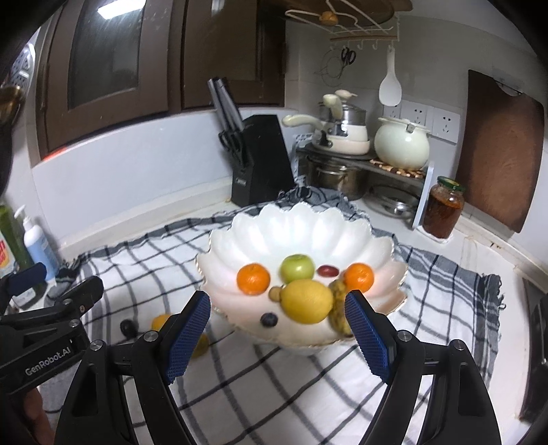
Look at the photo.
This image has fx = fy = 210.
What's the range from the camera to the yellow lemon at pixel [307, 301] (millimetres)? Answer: 228 millimetres.
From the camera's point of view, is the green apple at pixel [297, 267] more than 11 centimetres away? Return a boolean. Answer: True
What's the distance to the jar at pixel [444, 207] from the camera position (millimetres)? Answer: 388 millimetres.
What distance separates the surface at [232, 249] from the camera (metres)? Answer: 0.336 metres.
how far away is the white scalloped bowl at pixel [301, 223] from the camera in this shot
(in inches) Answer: 15.5 inches.
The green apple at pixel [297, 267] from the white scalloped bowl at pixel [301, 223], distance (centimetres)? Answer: 13.3 centimetres.
